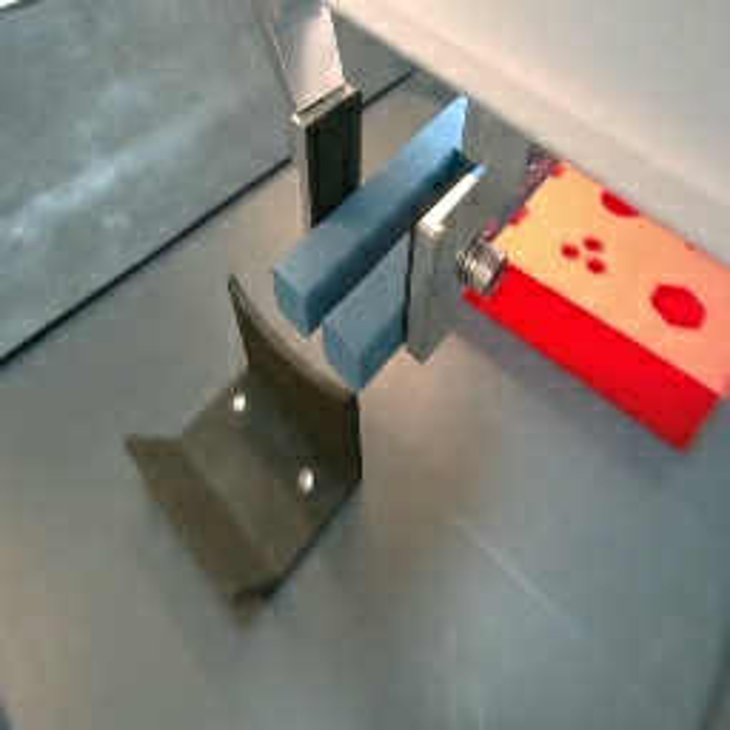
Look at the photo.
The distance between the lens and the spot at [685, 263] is 33.1 centimetres.
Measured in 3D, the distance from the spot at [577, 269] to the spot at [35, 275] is 46.1 centimetres.
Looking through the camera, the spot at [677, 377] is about 28.8 centimetres away.
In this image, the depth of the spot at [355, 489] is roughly 30.9 centimetres.
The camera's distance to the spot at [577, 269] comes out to 33.4 centimetres.
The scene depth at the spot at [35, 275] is 39.7 centimetres.
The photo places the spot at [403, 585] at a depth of 27.4 centimetres.
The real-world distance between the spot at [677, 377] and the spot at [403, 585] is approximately 20.5 centimetres.
